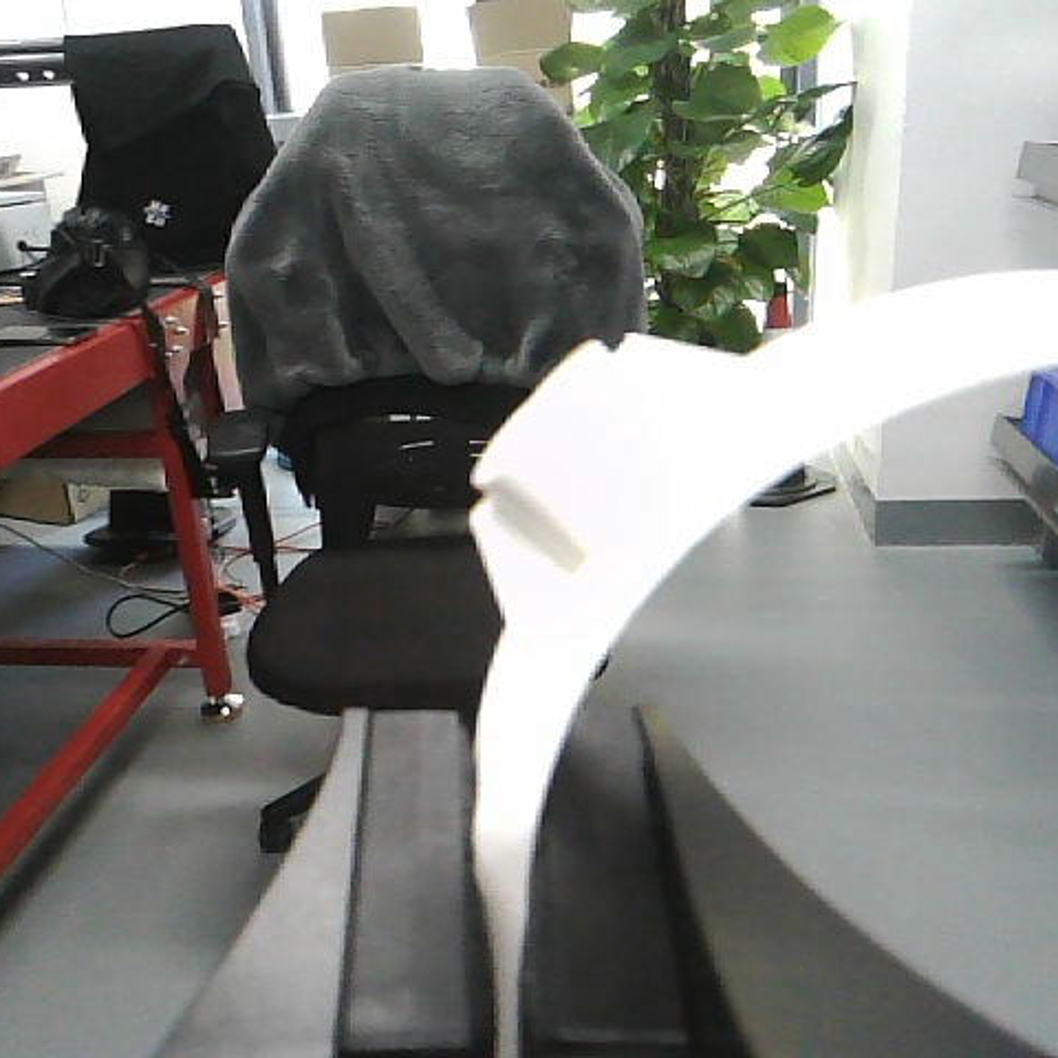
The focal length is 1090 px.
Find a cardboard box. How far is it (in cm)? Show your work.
Position in the image: (364, 38)
Edges: (324, 43), (418, 35)
Size in pixels = √((418 - 324)² + (43 - 35)²) = 94 px
True size ≈ 24.3 cm
Distance = focal length · true size / size in pixels = 1090 · 24.3 / 94 = 281.8 cm
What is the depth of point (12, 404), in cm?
147.1
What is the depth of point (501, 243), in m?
1.70
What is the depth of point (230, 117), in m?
2.04
